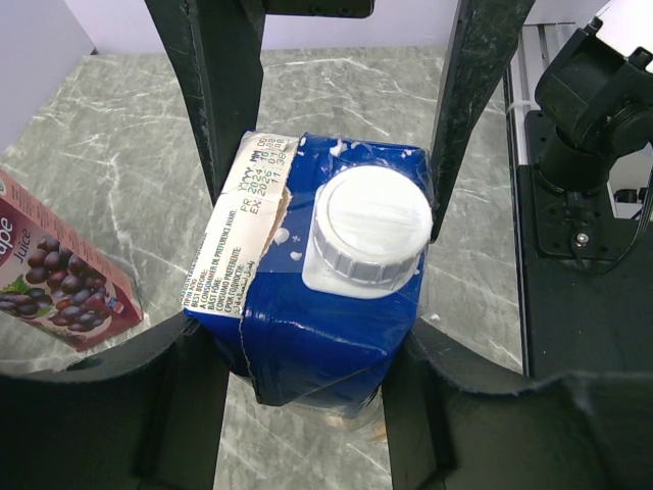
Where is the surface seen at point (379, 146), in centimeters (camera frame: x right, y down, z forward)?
(1.6, -3.0, 11.7)

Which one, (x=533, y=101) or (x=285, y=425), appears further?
(x=533, y=101)

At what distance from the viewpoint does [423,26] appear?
58.3cm

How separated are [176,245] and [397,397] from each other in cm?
39.4

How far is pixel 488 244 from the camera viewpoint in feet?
1.29

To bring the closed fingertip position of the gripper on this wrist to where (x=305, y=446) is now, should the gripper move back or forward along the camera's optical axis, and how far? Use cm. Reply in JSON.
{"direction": "forward", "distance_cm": 17.1}

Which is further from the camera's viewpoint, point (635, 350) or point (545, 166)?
point (545, 166)

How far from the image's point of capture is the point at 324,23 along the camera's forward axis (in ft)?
1.98

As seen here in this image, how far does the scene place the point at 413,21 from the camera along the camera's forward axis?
578mm

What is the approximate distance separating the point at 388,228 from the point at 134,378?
61 millimetres

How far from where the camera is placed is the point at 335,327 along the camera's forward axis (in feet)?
0.31

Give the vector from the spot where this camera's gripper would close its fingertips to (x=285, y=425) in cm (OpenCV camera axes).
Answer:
(-2.7, 13.0, 18.2)

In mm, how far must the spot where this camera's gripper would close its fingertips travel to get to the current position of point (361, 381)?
50

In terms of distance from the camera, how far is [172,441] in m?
0.09

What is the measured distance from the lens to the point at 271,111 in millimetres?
551

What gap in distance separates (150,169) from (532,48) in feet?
1.78

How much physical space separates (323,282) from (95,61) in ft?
2.60

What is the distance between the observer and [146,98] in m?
0.61

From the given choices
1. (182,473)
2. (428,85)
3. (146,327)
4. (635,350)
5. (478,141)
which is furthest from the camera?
(428,85)

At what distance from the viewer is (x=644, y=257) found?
360mm

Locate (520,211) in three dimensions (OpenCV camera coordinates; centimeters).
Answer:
(20.0, -3.6, 40.5)

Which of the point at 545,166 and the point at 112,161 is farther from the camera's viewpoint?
the point at 112,161

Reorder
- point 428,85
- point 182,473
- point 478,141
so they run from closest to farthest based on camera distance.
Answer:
point 182,473 → point 478,141 → point 428,85

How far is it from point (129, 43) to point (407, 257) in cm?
81.8

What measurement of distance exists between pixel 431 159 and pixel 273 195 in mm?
45

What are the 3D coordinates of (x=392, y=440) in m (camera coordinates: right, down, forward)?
(0.019, 0.055, 0.112)

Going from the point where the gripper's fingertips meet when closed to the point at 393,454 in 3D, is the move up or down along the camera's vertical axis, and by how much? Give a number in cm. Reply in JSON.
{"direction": "down", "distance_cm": 4.1}
